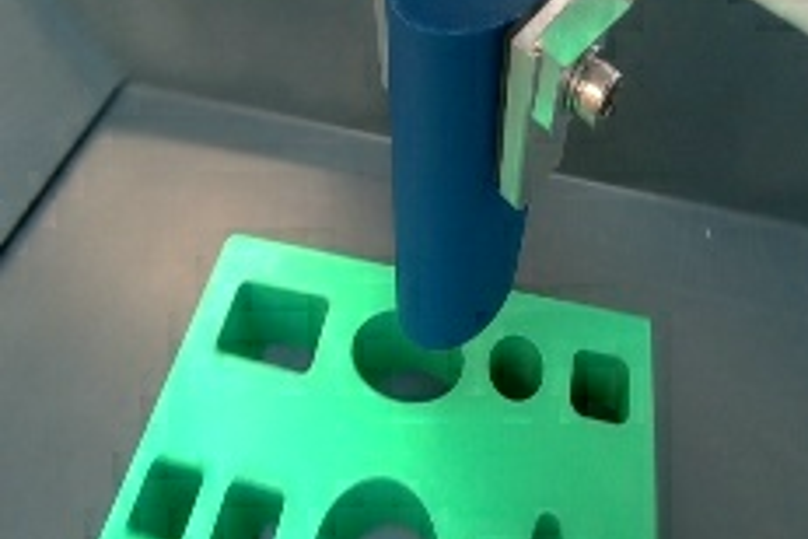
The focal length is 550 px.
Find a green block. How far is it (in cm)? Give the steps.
Location: (278, 439)
Edges: (134, 456), (652, 456)
Size in the image = 652 − 134 = 518 px
Real size ≈ 23.4 cm
Depth = focal length × real size ÷ size in the image = 550 × 23.4 ÷ 518 = 24.8 cm
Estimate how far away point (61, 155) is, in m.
0.414
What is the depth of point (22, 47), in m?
0.420
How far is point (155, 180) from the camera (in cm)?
40.1
